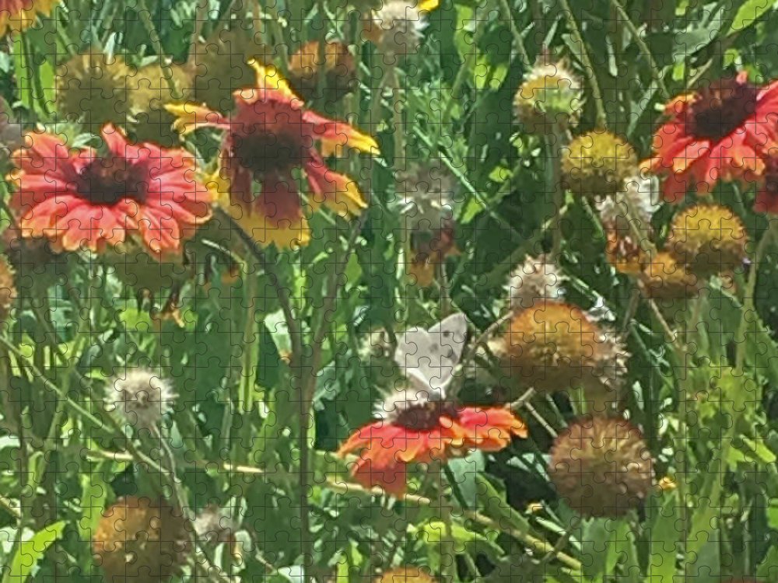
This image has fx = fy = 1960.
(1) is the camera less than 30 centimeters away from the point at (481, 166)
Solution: No.
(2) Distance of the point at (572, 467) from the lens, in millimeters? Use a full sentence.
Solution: Along the camera's viewing axis, the point at (572, 467) is 509 millimeters out.
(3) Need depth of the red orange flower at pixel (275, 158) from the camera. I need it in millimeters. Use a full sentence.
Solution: The distance between the lens and the red orange flower at pixel (275, 158) is 555 millimeters.
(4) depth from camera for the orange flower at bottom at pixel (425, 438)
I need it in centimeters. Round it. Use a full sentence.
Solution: The z-distance from the camera to the orange flower at bottom at pixel (425, 438) is 50 centimeters.
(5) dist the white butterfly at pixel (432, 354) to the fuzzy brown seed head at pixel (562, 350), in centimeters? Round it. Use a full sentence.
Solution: The white butterfly at pixel (432, 354) and the fuzzy brown seed head at pixel (562, 350) are 4 centimeters apart.
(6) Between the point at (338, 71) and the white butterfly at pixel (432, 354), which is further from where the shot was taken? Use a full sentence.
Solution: Between the white butterfly at pixel (432, 354) and the point at (338, 71), the one lying at greater depth is the point at (338, 71).
